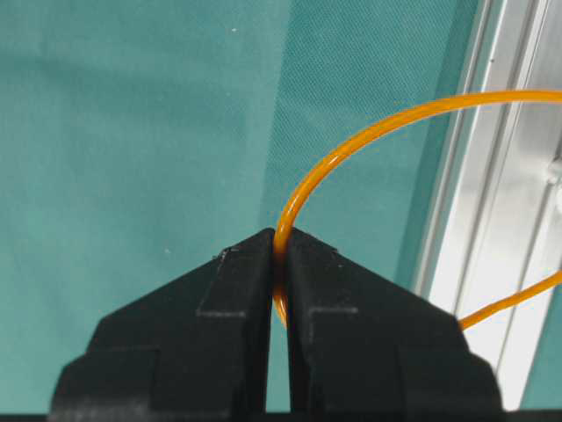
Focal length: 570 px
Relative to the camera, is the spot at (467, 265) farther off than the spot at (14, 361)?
nope
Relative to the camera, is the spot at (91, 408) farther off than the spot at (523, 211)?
nope
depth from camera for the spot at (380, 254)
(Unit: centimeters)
30.1 cm
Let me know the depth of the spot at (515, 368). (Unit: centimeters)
28.9 cm
